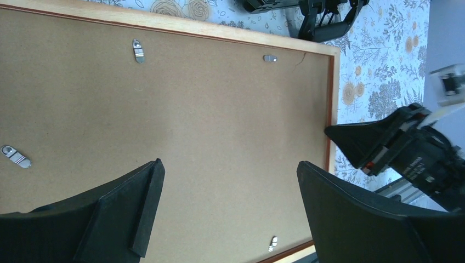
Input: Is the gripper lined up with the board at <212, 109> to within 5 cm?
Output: no
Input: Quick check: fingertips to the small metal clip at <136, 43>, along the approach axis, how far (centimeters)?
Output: 14.2 cm
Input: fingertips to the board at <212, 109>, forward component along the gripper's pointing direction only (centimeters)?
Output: 12.9 cm
